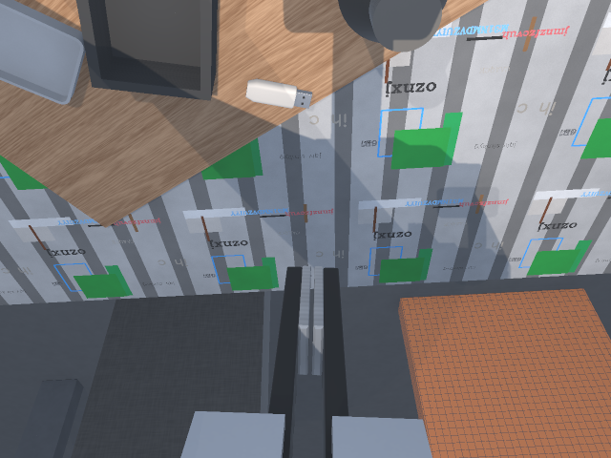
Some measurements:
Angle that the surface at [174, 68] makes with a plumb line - 2°
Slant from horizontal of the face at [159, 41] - 0°
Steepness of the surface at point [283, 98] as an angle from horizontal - 0°
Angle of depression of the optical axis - 43°
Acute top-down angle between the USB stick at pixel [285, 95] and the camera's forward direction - 76°
